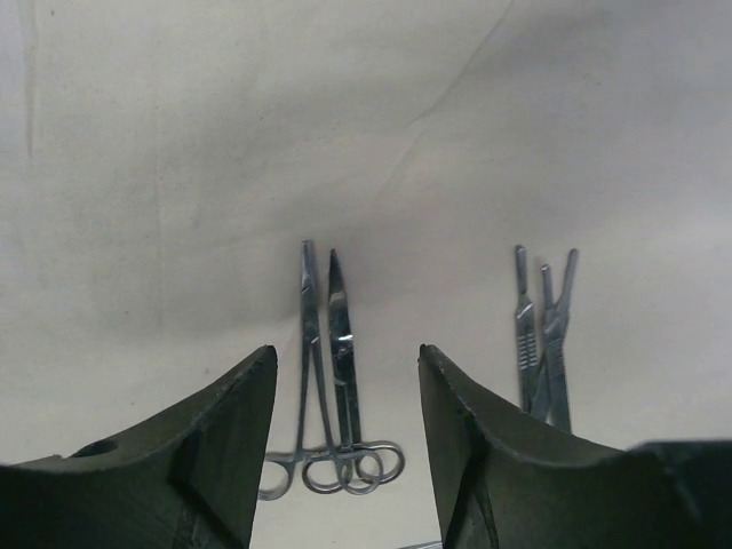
Distance between the point at (679, 327) and the point at (211, 265) please
Use m. 0.230 m
Depth of the point at (125, 348) from the viewer? Use m. 0.181 m
So which is further, the point at (439, 303) or the point at (679, 327)? The point at (679, 327)
Using depth, how far is the point at (149, 185) from the point at (403, 205)? Use m. 0.093 m
Using depth, how far is the point at (439, 303) from the point at (125, 348)? Use m. 0.133 m
Please tell me the depth of the point at (211, 265) as seen from the camera. Use m. 0.173 m
How far back from the lens is the point at (149, 185)? Use m. 0.157 m
Give me the range from the camera to the point at (403, 205). Use m. 0.176 m
